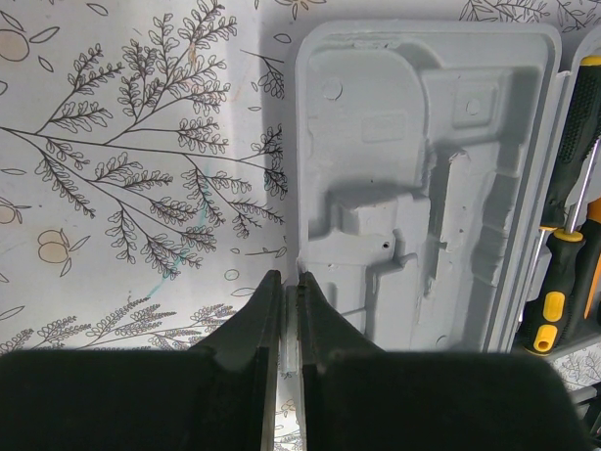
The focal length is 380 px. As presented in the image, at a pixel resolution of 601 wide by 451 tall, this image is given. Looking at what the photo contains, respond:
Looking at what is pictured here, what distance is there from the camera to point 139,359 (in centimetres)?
3.3

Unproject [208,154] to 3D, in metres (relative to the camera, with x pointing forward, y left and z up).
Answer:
(0.146, 0.035, 0.027)

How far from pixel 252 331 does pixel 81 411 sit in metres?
0.06

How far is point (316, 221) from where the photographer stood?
0.16 m

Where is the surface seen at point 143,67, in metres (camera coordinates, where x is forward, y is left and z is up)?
(0.127, 0.053, 0.053)

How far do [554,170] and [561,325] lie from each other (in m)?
0.10

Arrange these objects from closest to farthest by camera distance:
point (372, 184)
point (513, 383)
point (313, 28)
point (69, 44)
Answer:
point (513, 383) → point (69, 44) → point (313, 28) → point (372, 184)

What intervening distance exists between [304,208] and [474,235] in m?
0.10

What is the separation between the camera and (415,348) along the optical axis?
0.21 m

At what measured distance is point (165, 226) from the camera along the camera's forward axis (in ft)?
0.49

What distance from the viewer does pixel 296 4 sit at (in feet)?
0.45

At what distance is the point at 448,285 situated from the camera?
20.7 cm

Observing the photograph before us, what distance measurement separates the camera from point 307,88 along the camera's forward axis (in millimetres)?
142

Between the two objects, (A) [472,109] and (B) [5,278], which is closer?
(B) [5,278]

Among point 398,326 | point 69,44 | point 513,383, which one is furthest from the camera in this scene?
point 398,326

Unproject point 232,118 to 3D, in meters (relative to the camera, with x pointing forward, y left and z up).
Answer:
(0.144, 0.026, 0.040)

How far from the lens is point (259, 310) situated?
0.10 meters

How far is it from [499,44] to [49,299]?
0.662ft

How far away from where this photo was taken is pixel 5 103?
0.384 ft

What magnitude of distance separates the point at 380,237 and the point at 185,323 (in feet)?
0.31

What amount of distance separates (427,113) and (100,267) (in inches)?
5.82

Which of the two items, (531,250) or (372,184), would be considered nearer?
(372,184)

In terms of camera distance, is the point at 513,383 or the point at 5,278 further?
the point at 5,278
